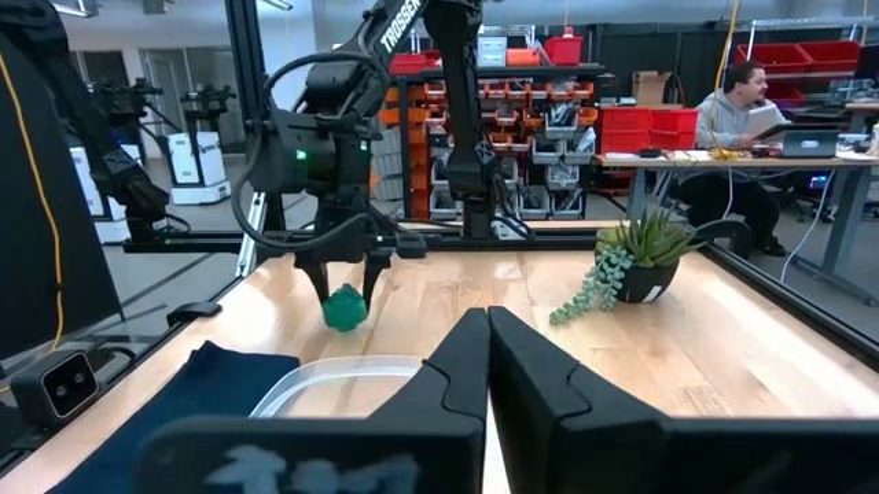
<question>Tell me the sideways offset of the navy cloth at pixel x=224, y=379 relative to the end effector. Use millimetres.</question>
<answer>About 200 mm left, I think.</answer>
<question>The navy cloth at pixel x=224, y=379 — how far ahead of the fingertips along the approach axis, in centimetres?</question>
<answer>22.6 cm from the fingertips.</answer>
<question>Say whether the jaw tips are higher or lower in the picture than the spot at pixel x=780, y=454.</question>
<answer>The jaw tips are higher in the picture.</answer>
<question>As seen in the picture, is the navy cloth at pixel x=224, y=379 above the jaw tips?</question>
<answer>No.</answer>
